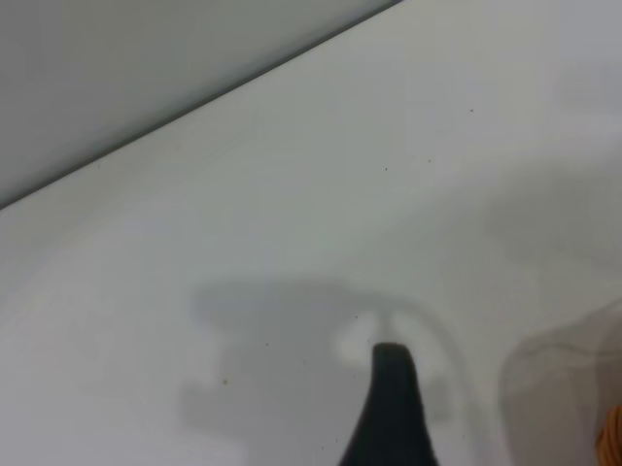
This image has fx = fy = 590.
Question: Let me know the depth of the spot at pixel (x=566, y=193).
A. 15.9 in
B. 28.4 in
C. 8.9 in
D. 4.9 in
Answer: A.

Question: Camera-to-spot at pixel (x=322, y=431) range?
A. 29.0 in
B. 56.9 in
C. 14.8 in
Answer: C.

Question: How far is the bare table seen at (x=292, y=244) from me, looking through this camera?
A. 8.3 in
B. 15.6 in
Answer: B.

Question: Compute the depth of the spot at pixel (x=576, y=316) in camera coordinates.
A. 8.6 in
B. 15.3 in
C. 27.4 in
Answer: B.

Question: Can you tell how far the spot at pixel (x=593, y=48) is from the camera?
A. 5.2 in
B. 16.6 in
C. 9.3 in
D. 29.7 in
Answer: B.

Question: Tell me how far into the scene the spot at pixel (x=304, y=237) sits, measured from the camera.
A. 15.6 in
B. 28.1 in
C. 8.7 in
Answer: A.

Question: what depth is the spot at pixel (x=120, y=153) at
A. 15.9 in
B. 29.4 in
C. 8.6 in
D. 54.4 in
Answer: A.

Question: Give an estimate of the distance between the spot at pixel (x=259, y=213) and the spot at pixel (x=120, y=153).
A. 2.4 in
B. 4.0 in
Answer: B.

